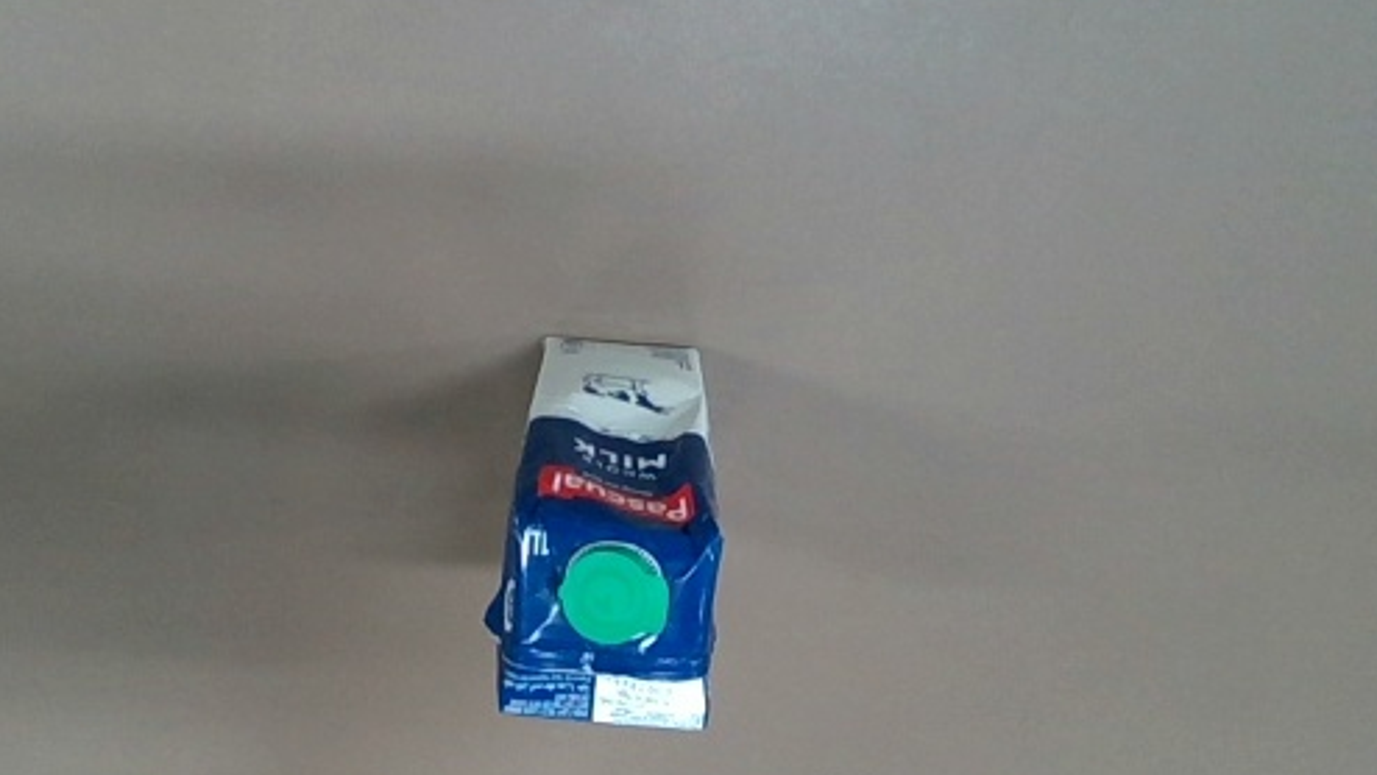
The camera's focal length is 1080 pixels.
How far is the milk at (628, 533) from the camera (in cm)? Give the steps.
Actual size ~ 7.0 cm
Edge pixels: (509, 525), (721, 540)
Size in pixels = sqrt((721 - 509)**2 + (540 - 525)**2) = 213 px
Depth = focal length * actual size / size in pixels = 1080 * 7.0 / 213 = 35.5 cm
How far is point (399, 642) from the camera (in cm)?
58.3
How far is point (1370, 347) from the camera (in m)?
0.521
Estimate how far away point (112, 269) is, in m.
0.522
